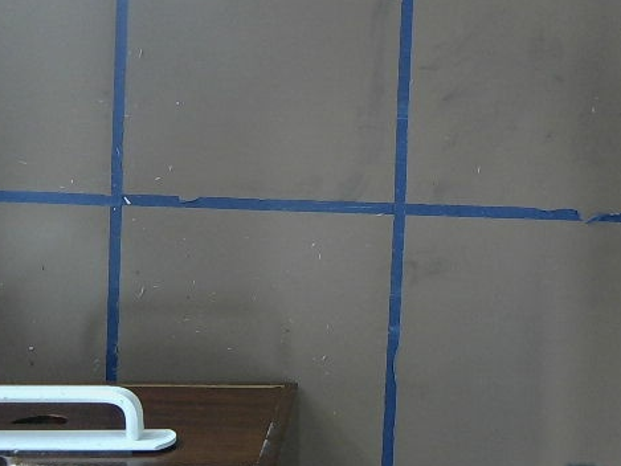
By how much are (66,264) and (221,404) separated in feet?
0.610

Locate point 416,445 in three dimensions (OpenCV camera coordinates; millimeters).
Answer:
(93, 186, 527)

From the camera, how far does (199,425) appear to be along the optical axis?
43.7cm

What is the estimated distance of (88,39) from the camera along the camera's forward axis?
1.761 ft

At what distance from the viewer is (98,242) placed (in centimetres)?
53.7

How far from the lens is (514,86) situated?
524mm

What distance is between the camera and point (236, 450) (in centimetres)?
38.3

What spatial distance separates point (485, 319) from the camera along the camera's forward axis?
0.525 metres

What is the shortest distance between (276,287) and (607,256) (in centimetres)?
28.6

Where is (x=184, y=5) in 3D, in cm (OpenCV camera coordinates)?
(-10.7, -19.3, 53.4)

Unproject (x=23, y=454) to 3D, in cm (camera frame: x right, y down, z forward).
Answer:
(-19.0, 14.7, 40.5)

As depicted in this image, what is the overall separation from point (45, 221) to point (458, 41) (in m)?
0.386

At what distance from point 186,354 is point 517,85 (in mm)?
366

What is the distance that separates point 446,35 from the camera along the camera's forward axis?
0.526m

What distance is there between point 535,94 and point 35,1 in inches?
17.07

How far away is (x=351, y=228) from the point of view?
20.85 inches

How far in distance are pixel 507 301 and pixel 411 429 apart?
140 mm

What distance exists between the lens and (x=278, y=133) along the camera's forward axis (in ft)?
1.744
